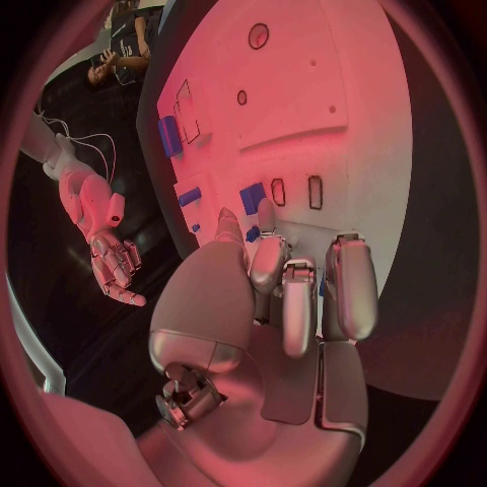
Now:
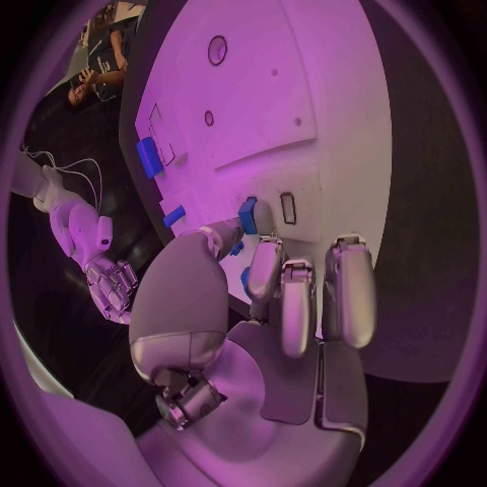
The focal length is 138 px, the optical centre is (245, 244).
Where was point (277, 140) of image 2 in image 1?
[310, 124]
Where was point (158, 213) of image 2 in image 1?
[170, 197]
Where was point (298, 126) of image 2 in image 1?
[332, 113]
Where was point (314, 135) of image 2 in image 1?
[345, 123]
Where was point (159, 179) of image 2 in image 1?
[176, 160]
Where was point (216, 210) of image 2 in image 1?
[236, 193]
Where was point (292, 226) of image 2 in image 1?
[317, 212]
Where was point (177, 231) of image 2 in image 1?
[188, 216]
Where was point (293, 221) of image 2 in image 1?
[319, 206]
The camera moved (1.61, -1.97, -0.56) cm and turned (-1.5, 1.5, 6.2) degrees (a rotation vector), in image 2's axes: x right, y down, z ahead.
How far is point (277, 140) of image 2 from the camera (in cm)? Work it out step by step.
Match in image 1: (310, 124)
Lens distortion: too large to triangulate
Depth by eye ≈ 8.6 cm
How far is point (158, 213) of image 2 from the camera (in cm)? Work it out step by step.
Match in image 1: (170, 197)
Lens distortion: too large to triangulate
Depth by eye ≈ 38.8 cm
